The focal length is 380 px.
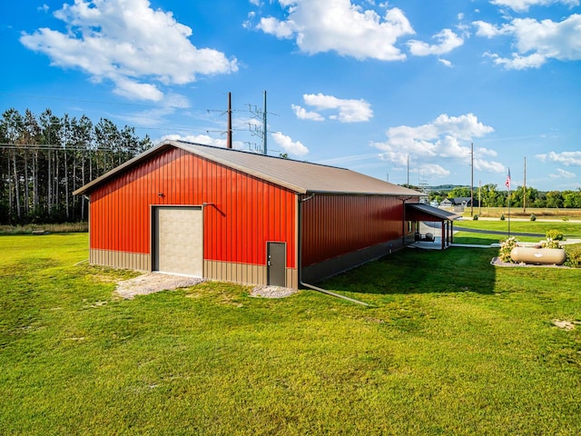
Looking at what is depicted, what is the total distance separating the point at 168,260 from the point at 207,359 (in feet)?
30.3

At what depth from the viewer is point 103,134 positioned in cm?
5366

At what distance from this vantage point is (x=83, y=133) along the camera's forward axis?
51969mm

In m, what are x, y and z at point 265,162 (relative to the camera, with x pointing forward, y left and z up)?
(17.97, 1.19, 2.67)

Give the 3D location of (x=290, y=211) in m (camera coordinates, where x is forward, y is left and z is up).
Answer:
(12.82, -0.02, 0.23)

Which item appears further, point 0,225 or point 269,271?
point 0,225

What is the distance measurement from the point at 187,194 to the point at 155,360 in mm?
8893

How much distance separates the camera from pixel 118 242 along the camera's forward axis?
17281 millimetres

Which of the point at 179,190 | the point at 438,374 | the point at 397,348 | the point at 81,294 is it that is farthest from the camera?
the point at 179,190

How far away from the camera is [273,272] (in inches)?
524

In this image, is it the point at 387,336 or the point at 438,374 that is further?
the point at 387,336

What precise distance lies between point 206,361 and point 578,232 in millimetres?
39368

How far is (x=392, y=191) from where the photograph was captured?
946 inches

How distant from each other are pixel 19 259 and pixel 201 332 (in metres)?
15.8

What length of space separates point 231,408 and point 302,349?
2.48 meters

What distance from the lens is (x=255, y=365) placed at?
717 cm

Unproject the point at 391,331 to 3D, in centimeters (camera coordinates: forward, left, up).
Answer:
(907, -244, -272)

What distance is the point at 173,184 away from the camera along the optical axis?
1573cm

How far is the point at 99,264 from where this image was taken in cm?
1781

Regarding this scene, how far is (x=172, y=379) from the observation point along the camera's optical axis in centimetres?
666

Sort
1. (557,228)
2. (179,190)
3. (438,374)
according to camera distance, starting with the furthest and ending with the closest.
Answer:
1. (557,228)
2. (179,190)
3. (438,374)

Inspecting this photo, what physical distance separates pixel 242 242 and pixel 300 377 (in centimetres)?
769

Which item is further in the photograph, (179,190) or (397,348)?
(179,190)
